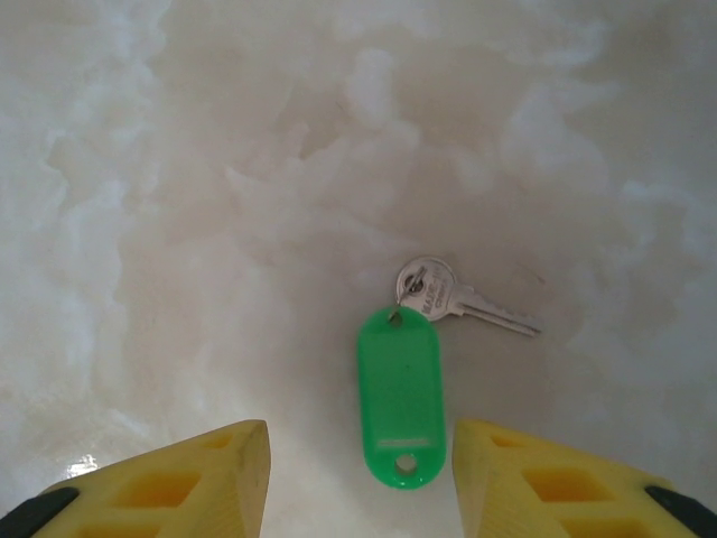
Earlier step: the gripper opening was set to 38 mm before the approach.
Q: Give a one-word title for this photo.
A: Key
Q: From the camera, how far is the small silver key at (x=465, y=300)? Roughly is fine.
A: Relative to the camera, the small silver key at (x=465, y=300) sits at a depth of 124 mm.
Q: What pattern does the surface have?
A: Cloudy, marble-like swirls
Q: Estimate the distance from the camera to the spot at pixel (x=594, y=122). Roughly is fine.
A: The spot at pixel (x=594, y=122) sits 128 mm from the camera.
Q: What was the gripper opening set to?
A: 38 mm
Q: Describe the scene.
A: A small silver key attached to a green plastic tag lies on a glossy, marbled beige surface. Two yellow gripper fingers with cut-out openings reach in from the bottom corners of the view.
